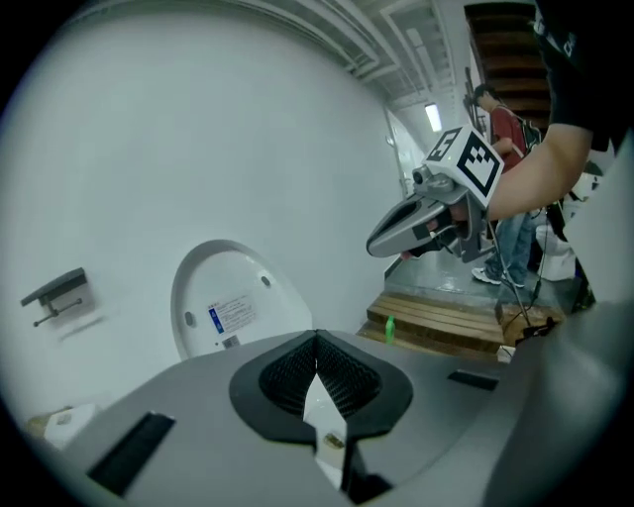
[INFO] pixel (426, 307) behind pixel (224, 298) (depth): 601mm
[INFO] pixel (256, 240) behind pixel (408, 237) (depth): 418mm
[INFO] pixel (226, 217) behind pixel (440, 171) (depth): 351mm
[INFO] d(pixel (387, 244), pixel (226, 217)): 534mm
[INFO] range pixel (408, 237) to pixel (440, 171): 92mm
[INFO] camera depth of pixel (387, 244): 161mm
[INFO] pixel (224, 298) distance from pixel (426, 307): 1349mm
